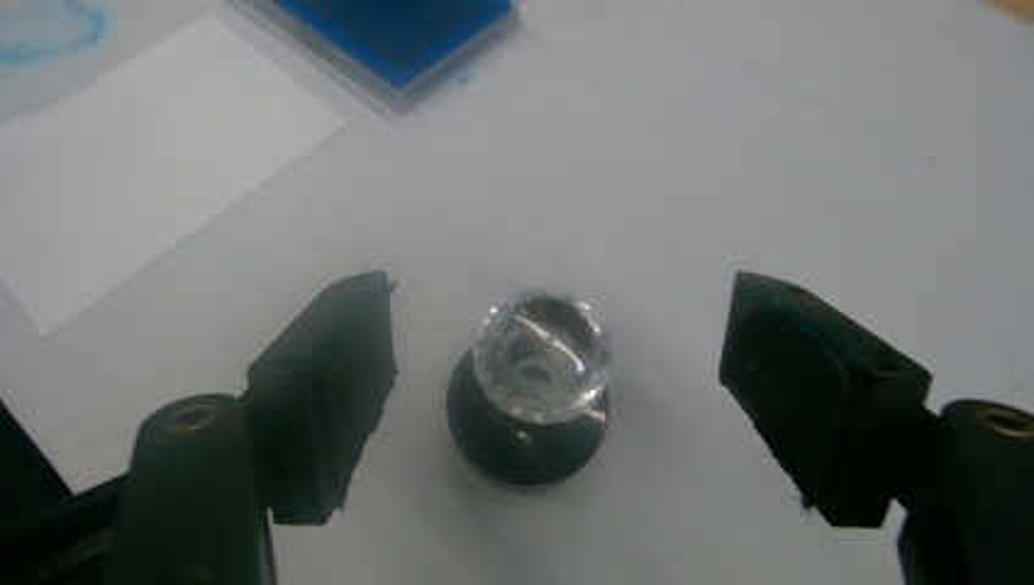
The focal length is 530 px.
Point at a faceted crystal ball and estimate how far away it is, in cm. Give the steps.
Pixel: (545, 347)
Edges: (474, 357), (608, 357)
Apparent span = 608 - 474 = 134 px
Real span ≈ 3.5 cm
Distance from the camera = focal length · real span / apparent span = 530 · 3.5 / 134 = 13.8 cm
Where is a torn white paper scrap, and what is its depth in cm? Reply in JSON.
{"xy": [135, 162], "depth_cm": 22.9}
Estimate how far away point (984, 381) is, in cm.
21.2
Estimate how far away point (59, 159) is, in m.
0.228
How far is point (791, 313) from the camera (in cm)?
8.3
